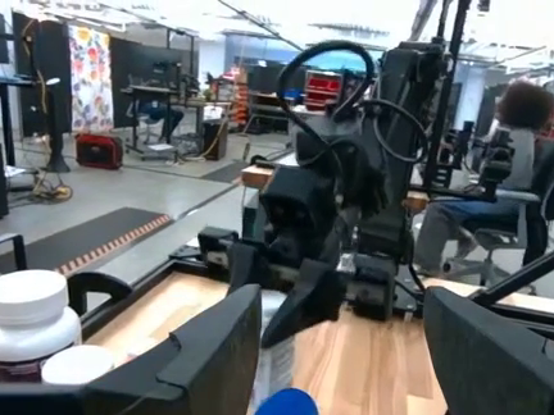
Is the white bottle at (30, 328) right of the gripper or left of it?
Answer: Left.
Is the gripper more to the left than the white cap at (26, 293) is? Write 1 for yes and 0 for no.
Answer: 0
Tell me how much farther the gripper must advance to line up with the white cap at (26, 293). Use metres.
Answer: 0.156 m.
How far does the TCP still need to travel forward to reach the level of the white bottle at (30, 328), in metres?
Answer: 0.147 m.
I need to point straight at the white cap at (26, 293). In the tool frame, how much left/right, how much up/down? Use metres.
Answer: Left 0.209 m, down 0.081 m.
